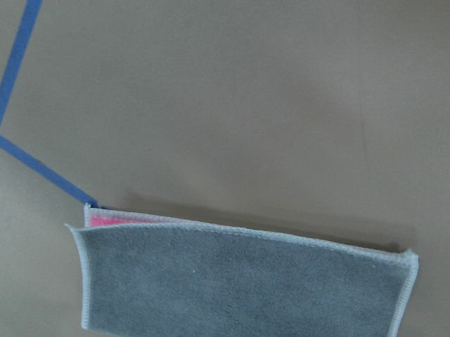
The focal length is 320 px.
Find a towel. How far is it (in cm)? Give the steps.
Pixel: (163, 276)
Edge pixels: (81, 267), (403, 312)
Size in pixels = √((403 - 81)² + (312 - 267)²) = 325 px
True size ≈ 25.5 cm
Depth = focal length × true size / size in pixels = 320 × 25.5 / 325 = 25.1 cm
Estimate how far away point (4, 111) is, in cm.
25.0
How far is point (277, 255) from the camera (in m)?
0.239
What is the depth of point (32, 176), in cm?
26.3
